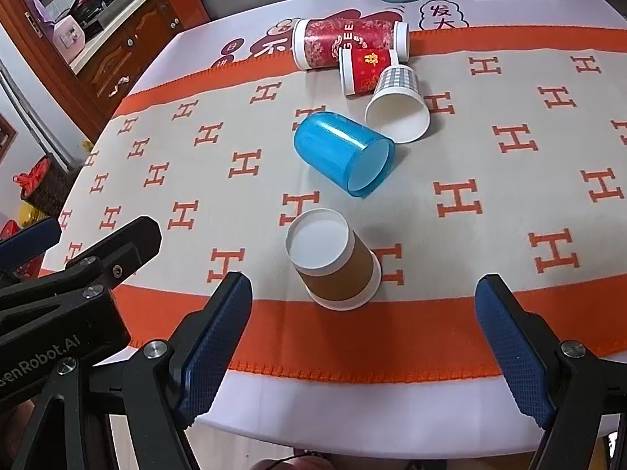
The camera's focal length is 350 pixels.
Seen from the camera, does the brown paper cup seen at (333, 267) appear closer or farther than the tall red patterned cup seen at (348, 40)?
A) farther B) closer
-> B) closer
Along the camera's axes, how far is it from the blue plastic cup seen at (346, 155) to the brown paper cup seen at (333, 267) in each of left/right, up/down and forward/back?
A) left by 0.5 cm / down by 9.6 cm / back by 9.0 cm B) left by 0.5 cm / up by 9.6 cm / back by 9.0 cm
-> A) left by 0.5 cm / down by 9.6 cm / back by 9.0 cm
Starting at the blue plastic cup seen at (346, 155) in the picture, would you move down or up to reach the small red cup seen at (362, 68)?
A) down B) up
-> B) up
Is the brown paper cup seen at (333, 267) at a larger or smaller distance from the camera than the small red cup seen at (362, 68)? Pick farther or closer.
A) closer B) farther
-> A) closer
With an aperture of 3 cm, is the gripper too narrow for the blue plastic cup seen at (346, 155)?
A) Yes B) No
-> A) Yes
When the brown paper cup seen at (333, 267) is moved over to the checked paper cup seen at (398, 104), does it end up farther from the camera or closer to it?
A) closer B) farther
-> B) farther
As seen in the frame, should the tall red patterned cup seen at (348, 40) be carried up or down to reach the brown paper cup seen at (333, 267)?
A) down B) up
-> A) down
